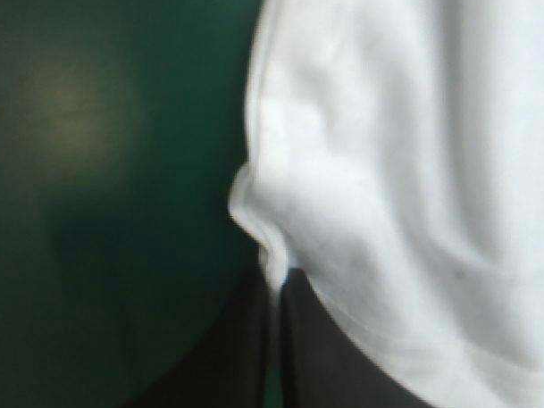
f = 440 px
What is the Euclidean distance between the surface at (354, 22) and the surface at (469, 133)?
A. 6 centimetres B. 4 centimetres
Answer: B
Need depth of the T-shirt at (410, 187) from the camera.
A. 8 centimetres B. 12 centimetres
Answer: B
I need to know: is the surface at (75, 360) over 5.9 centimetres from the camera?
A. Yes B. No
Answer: A
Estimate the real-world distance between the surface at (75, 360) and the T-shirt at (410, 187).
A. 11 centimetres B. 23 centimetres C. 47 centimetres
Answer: A
